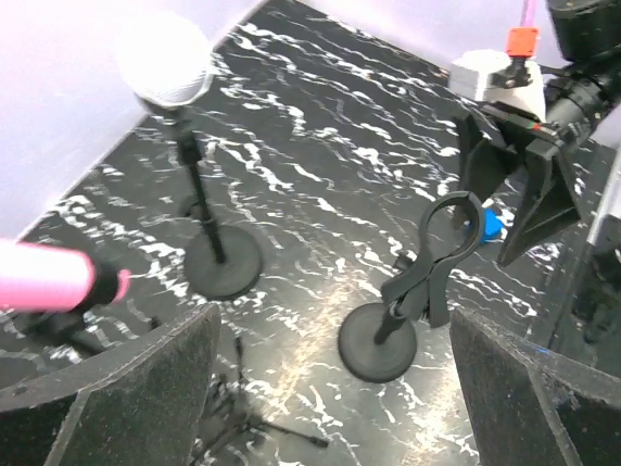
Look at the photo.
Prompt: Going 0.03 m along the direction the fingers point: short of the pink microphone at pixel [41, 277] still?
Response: Yep

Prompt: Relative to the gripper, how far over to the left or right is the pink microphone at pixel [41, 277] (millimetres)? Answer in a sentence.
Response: Compared with the fingertips, the pink microphone at pixel [41, 277] sits off to the side by 149 mm to the left.

